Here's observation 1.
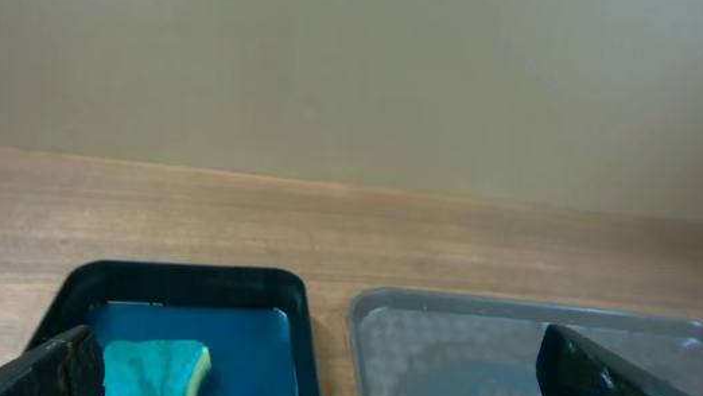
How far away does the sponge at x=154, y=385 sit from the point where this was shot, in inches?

Maybe 10.5 in.

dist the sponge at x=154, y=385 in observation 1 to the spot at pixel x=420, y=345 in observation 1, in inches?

About 8.6 in.

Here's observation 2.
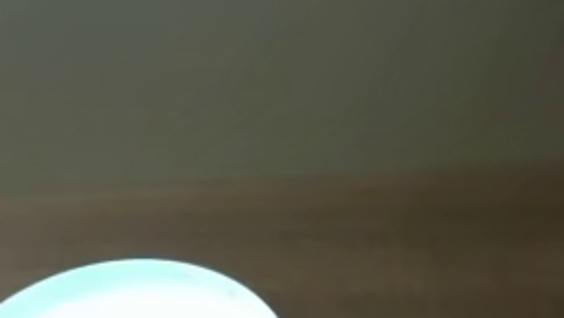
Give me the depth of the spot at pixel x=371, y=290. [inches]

Depth: 18.0 in.

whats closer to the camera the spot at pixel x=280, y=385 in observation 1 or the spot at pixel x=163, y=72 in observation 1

The nearer one is the spot at pixel x=280, y=385 in observation 1.

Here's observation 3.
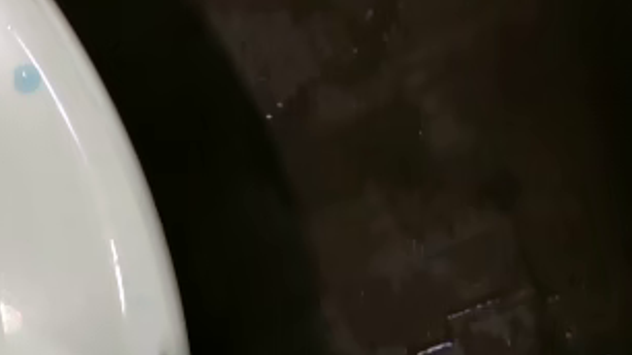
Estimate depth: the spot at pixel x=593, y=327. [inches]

That's 3.8 in.

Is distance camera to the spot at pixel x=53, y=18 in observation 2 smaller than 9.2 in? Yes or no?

No

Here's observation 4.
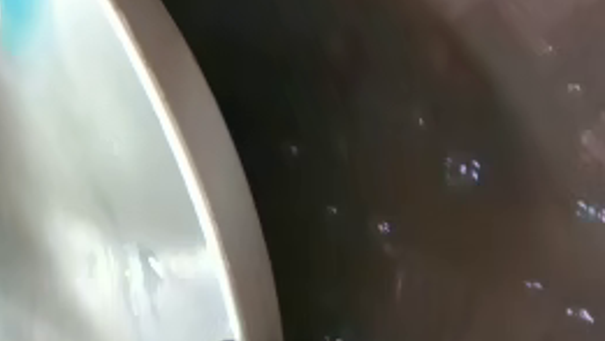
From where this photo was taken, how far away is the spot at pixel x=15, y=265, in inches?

Close to 5.4 in.

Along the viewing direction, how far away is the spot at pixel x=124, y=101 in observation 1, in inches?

It's about 21.6 in away.

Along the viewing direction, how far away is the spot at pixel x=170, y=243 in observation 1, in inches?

About 17.5 in from the camera.

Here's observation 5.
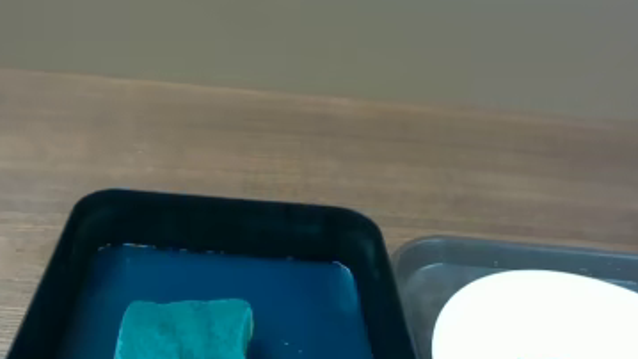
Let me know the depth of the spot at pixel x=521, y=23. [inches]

It's 23.8 in away.

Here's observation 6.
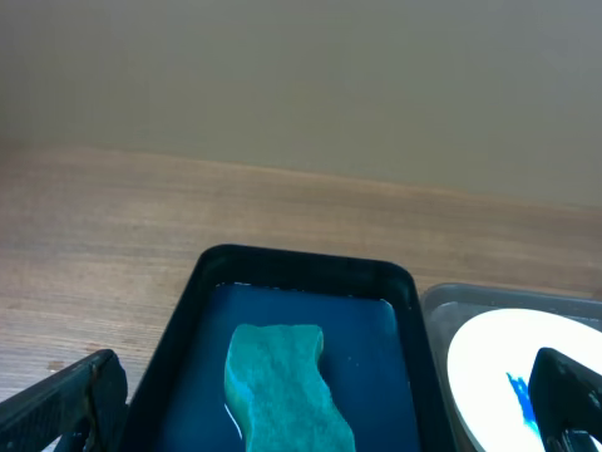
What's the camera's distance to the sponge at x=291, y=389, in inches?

10.0 in, roughly.

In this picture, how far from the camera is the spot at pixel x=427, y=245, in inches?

The depth is 18.7 in.

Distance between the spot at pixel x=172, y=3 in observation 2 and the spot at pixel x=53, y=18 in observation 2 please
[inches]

About 3.9 in apart.

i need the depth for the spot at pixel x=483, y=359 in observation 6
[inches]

About 12.4 in from the camera.

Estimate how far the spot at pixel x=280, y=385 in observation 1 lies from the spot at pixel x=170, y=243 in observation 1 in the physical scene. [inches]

That's roughly 8.2 in.

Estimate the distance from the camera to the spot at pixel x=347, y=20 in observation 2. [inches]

Somewhere near 22.8 in.

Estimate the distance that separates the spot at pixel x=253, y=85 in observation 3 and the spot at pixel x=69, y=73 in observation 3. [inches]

About 1.0 in.

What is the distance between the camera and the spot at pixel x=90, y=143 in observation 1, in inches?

It's about 22.4 in away.

